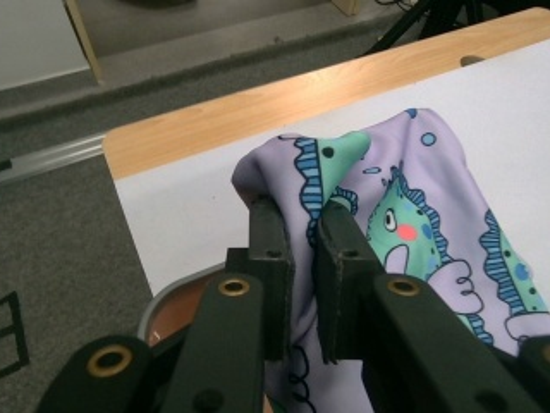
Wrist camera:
<question>Please estimate how far the cloth located at [416, 214] lies from pixel [40, 147].</question>
<answer>The distance from the cloth located at [416, 214] to pixel [40, 147] is 1329 millimeters.</answer>
<question>Which is the closer of the two, pixel [246, 100] or the cloth located at [416, 214]?</question>
<answer>Of pixel [246, 100] and the cloth located at [416, 214], the lower depth value goes to the cloth located at [416, 214].</answer>
<question>Give me the direct distance from pixel [246, 100] to pixel [464, 88].</question>
<answer>The Euclidean distance from pixel [246, 100] to pixel [464, 88] measures 294 millimeters.</answer>
<question>Please report how much more distance separates the camera from pixel [40, 147] than from pixel [291, 100].</question>
<answer>Behind pixel [291, 100], at a greater camera distance, sits pixel [40, 147], by 671 millimeters.</answer>
<question>How far is pixel [191, 67] from where the picture was taken?</question>
<answer>The z-distance from the camera to pixel [191, 67] is 1414 millimeters.</answer>
<question>Ranking pixel [464, 88] and pixel [255, 243] by distance from the camera, which comes out farther?</question>
<answer>Of pixel [464, 88] and pixel [255, 243], the more remote from the camera is pixel [464, 88].</answer>
<question>Distance from pixel [191, 67] to pixel [255, 243]?</question>
<answer>The direct distance between pixel [255, 243] and pixel [191, 67] works out to 1469 millimeters.</answer>
<question>distance from camera to pixel [449, 171]?</question>
<answer>The image puts pixel [449, 171] at a depth of 147 millimeters.</answer>
